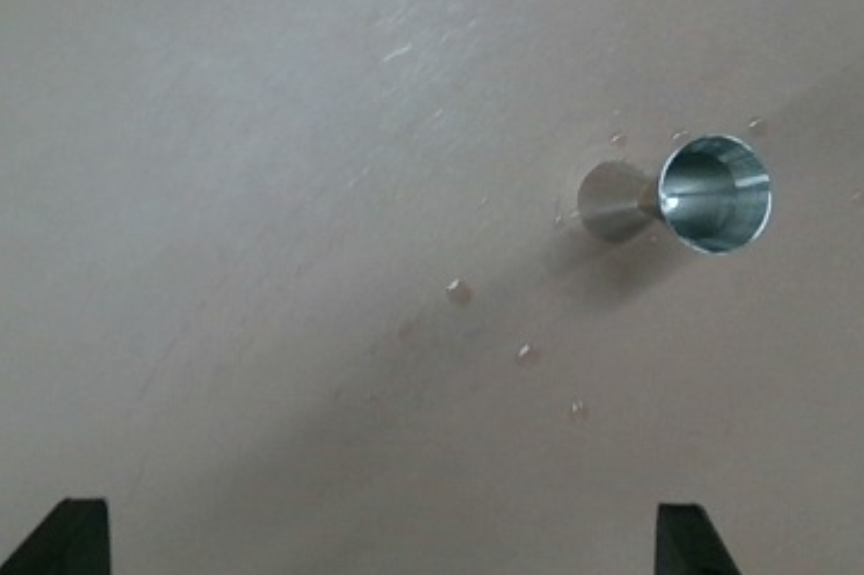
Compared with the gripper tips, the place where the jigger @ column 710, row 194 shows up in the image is higher.
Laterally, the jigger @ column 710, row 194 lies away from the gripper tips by 12.1 cm right.
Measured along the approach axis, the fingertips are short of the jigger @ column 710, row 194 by 22.6 cm.
